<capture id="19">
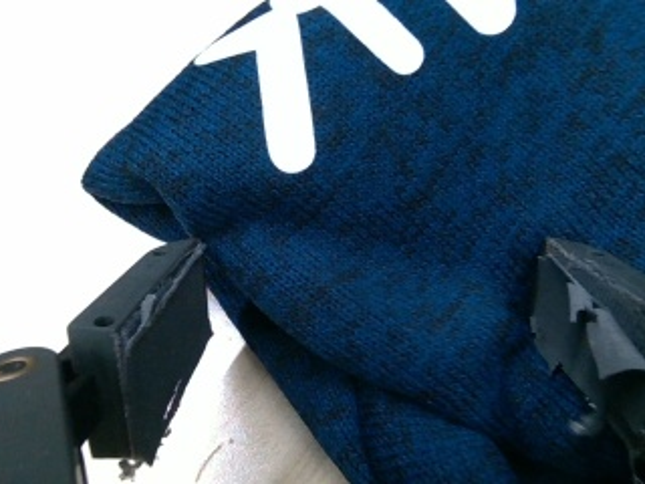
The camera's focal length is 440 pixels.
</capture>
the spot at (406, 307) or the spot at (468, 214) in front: The spot at (406, 307)
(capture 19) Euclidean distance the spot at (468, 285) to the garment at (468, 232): 2 cm
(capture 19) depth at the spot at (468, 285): 9 cm
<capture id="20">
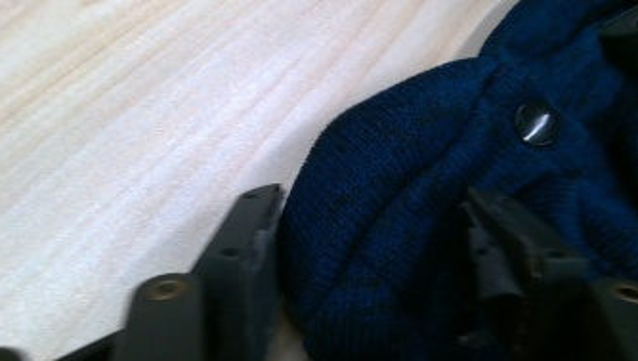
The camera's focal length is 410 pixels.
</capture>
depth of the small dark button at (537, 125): 9 cm
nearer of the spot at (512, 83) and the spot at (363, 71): The spot at (512, 83)
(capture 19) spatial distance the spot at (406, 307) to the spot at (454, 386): 2 cm
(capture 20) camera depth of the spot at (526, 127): 9 cm
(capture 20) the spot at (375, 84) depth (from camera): 13 cm
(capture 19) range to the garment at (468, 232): 11 cm
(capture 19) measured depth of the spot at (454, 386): 8 cm
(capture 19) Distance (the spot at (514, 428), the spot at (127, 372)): 7 cm
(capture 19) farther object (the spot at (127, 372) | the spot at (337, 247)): The spot at (337, 247)
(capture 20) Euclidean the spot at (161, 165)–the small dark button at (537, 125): 10 cm
